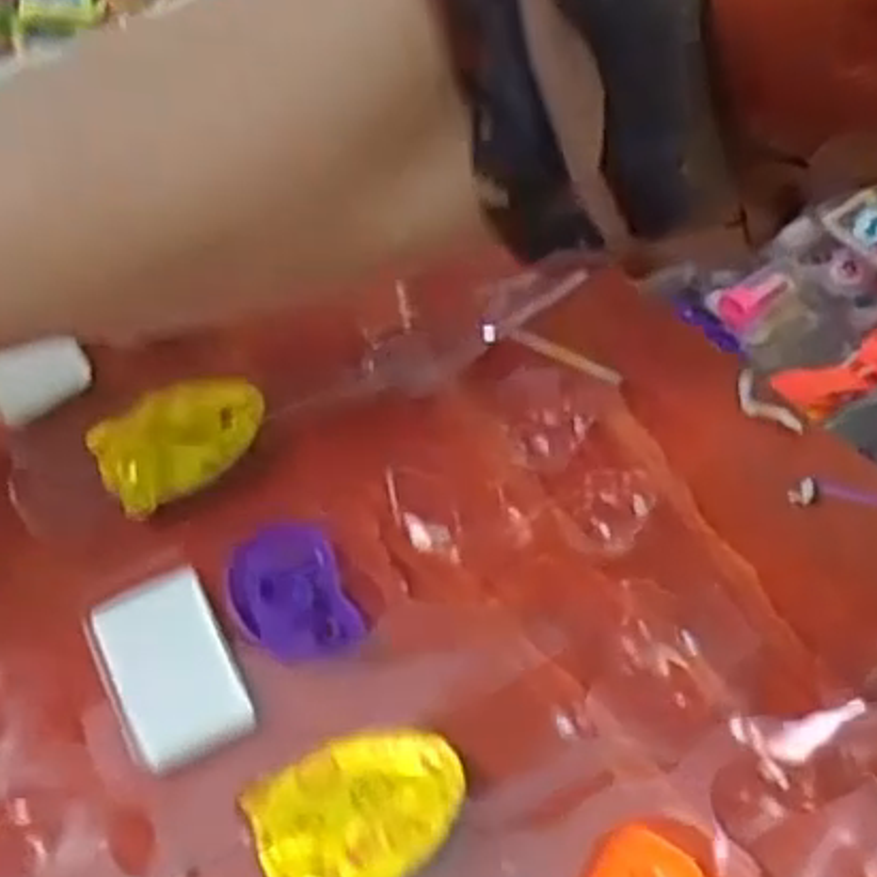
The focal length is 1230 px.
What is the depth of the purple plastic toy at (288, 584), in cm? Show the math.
Edge pixels: (267, 527), (327, 659)
Real span ≈ 4.1 cm
Span in the image = √((327 - 267)² + (659 - 527)²) = 145 px
Depth = focal length × real span / span in the image = 1230 × 4.1 / 145 = 34.8 cm
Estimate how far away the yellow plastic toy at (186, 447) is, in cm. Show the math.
Edge pixels: (100, 478), (265, 396)
Real span ≈ 5.7 cm
Span in the image = √((265 - 100)² + (478 - 396)²) = 184 px
Depth = focal length × real span / span in the image = 1230 × 5.7 / 184 = 38.1 cm
